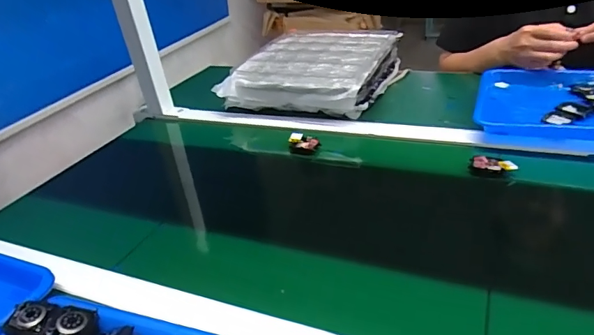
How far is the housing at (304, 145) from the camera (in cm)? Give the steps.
Edge pixels: (288, 140), (321, 144)
Real size ≈ 5.5 cm
Apparent size = √((321 − 288)² + (144 − 140)²) = 33 px
Focal length ≈ 430 px
Depth = focal length × real size / apparent size = 430 × 5.5 / 33 = 71.7 cm
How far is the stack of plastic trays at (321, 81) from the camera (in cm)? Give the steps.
Edge pixels: (227, 76), (404, 74)
Real size ≈ 37.3 cm
Apparent size = √((404 − 227)² + (76 − 74)²) = 177 px
Depth = focal length × real size / apparent size = 430 × 37.3 / 177 = 90.6 cm
